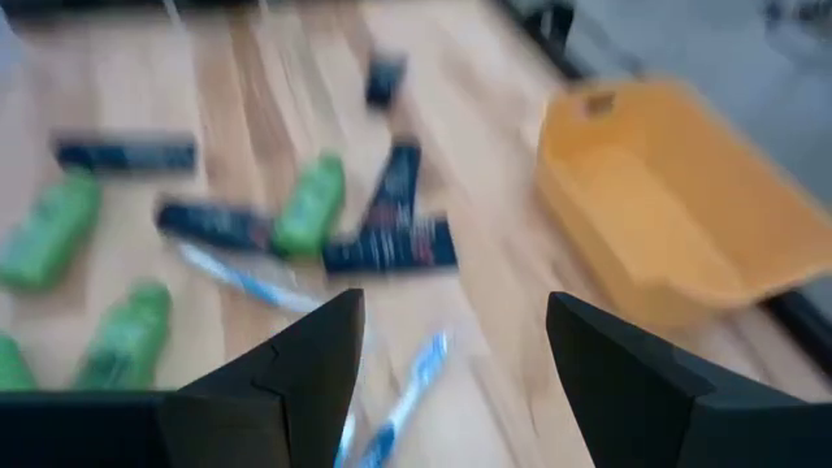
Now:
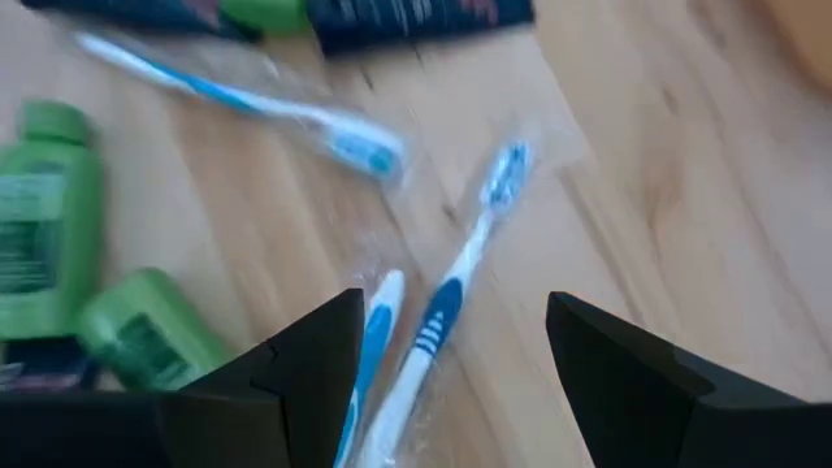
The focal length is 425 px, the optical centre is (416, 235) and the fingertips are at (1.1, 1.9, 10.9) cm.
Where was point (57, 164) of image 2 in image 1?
[145, 320]
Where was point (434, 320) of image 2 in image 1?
[374, 451]
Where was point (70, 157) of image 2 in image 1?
[155, 317]
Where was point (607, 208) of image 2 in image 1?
[499, 388]
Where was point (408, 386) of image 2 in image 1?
out of view
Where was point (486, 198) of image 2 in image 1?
[416, 370]
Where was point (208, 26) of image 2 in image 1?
[260, 249]
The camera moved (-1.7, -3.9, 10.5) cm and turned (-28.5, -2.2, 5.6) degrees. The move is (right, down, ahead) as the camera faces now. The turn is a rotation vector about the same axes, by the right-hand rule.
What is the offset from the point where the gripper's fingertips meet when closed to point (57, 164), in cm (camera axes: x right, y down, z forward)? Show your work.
Same point in image 1: (145, 320)
Lens distortion: small
With the camera's turn undone = (145, 320) rotated by (28.5, 2.2, -5.6) degrees = (164, 130)
Shift in x = 164 - 57 = 107 px
Pixels from centre = 164 - 416 = -252 px
Depth = (focal length * move right - pixels from centre * move ahead) / shift = (425 * (-1.7) - (-252) * 10.5) / 107 = (-722.5 - (-2646)) / 107 = 1923.5 / 107 = 18.0 cm
Right of the camera: about -15.4 cm
Down from the camera: about -3.1 cm
Offset = (right, down, depth) - fingertips = (-15.4, -3.1, 18.0) - (1.1, 1.9, 10.9) = (-16.5, -5.0, 7.1) cm
Between the fingers? no
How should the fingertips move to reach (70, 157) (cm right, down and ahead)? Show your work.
Same point in image 1: (155, 317)
Lens distortion: small
With the camera's turn undone = (155, 317) rotated by (28.5, 2.2, -5.6) degrees = (172, 126)
Shift in x = 172 - 70 = 102 px
Pixels from centre = 172 - 416 = -244 px
Depth = (focal length * move right - pixels from centre * move ahead) / shift = (425 * (-1.7) - (-244) * 10.5) / 102 = (-722.5 - (-2562)) / 102 = 1839.5 / 102 = 18.0 cm
Right of the camera: about -14.9 cm
Down from the camera: about -3.3 cm
Offset = (right, down, depth) - fingertips = (-14.9, -3.3, 18.0) - (1.1, 1.9, 10.9) = (-16.0, -5.2, 7.1) cm
Between the fingers? no
